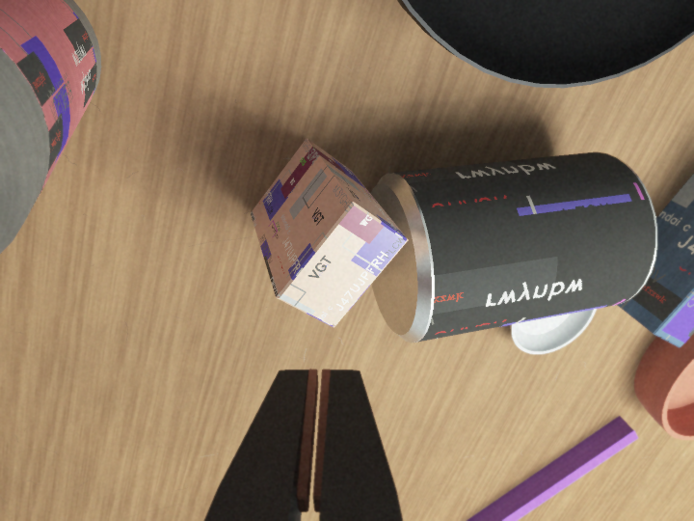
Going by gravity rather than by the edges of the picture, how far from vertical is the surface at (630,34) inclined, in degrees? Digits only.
26
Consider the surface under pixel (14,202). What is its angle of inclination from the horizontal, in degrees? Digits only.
68
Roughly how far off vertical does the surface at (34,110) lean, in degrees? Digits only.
0
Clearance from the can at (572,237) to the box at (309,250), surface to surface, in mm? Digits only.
6
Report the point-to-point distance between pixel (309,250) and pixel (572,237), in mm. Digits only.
106
